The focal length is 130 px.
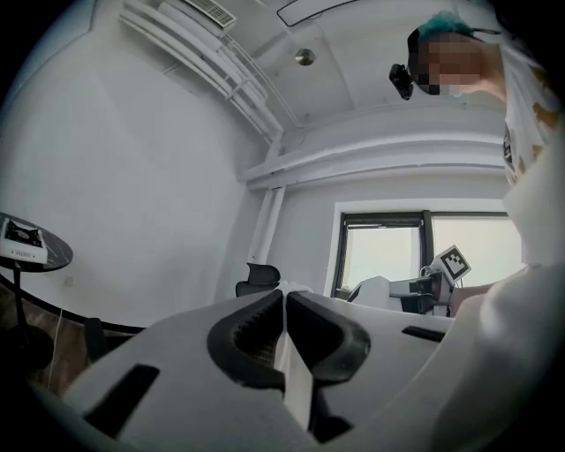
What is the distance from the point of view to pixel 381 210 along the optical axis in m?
1.259

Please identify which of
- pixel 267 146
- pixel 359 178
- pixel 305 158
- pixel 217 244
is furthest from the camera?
pixel 267 146

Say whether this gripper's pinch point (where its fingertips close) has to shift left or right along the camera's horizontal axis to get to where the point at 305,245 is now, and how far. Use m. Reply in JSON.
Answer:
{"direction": "right", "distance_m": 0.234}

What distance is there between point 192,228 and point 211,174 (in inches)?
26.03

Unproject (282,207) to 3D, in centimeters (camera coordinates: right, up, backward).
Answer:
(-0.8, 24.1, -177.4)

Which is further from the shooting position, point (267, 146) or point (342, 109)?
point (267, 146)

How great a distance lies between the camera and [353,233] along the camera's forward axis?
4.791 ft

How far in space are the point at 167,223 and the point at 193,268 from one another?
0.548m

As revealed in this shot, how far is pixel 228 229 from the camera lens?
1608 mm

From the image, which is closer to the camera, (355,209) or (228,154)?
(355,209)

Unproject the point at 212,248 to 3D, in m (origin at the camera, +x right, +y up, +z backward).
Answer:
(-0.820, -0.276, -1.438)

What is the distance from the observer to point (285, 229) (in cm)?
159.1

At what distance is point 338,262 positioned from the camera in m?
1.364

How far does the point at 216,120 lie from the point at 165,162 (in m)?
0.905

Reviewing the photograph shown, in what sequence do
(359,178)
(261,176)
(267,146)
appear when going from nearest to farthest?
(359,178) < (261,176) < (267,146)

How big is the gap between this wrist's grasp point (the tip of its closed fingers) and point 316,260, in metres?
1.212

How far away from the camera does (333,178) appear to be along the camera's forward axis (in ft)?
4.496

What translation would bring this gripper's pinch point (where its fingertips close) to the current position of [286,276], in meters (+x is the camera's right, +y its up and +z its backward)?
(0.032, -0.493, -1.236)

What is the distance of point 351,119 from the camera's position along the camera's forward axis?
146.1 cm

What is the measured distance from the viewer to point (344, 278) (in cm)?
132.8

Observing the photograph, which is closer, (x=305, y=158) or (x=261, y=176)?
(x=305, y=158)

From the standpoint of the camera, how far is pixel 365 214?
138.7 cm

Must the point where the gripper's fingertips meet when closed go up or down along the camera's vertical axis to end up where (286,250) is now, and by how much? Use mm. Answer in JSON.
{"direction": "down", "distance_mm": 232}

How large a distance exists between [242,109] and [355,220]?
198.4 cm

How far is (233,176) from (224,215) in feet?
1.807

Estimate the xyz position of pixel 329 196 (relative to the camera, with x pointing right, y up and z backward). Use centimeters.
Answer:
(52.5, 31.9, -142.4)

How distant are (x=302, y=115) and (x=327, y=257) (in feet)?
7.240
